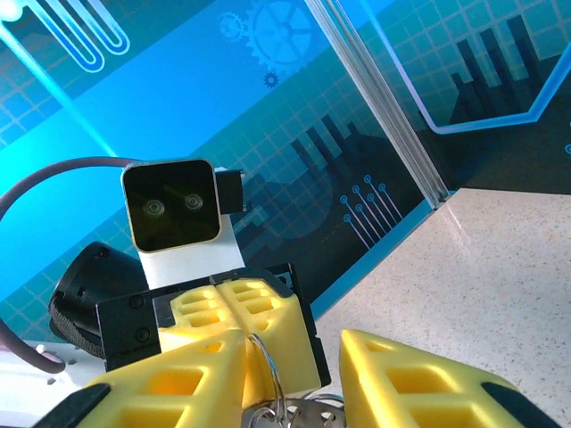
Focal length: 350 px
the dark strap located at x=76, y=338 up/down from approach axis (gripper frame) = 10.2 cm down
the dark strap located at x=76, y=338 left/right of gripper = left
